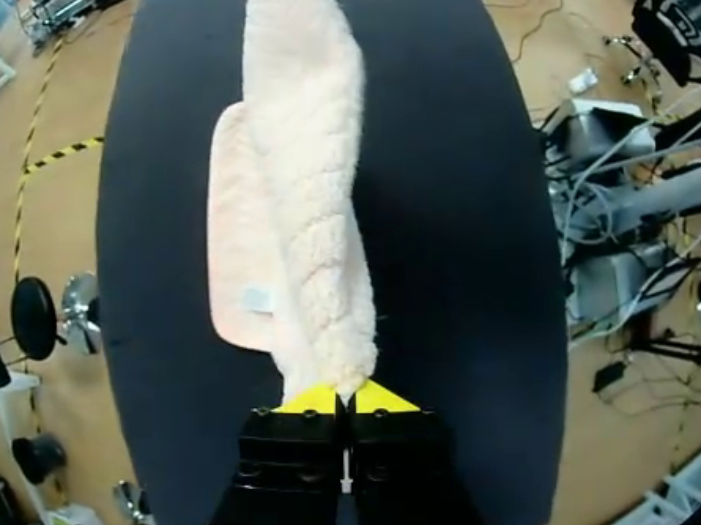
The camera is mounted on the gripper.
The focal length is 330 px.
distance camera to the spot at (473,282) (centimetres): 40.6
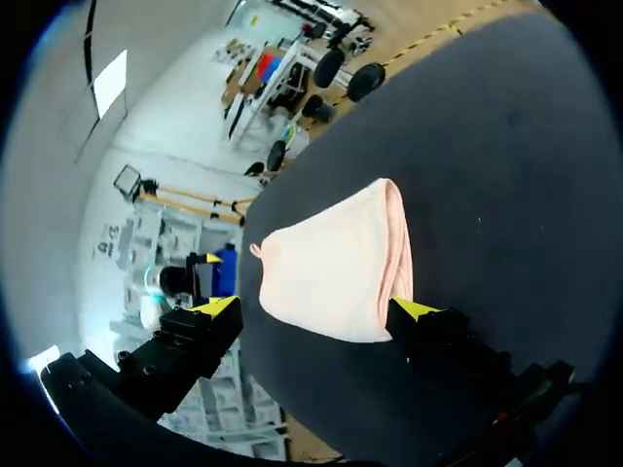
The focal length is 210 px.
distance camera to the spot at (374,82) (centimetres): 90.1
